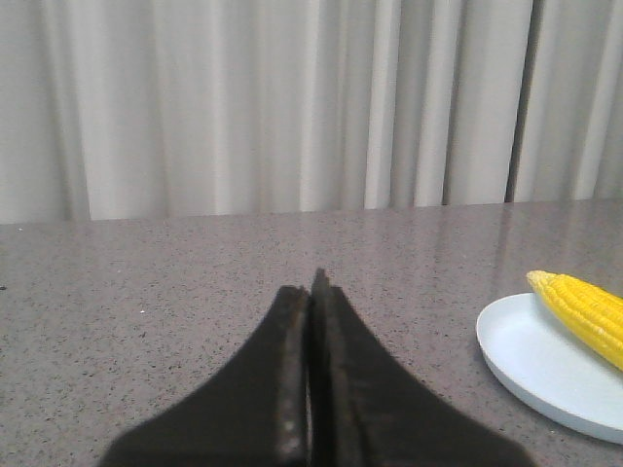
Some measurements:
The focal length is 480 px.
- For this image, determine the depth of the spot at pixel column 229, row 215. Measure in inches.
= 29.2
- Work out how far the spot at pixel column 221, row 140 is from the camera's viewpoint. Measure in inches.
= 28.2
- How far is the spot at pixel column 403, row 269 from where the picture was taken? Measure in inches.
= 22.2
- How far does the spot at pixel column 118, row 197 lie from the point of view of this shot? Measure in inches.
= 28.0
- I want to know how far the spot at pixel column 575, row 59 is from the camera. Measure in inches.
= 30.9
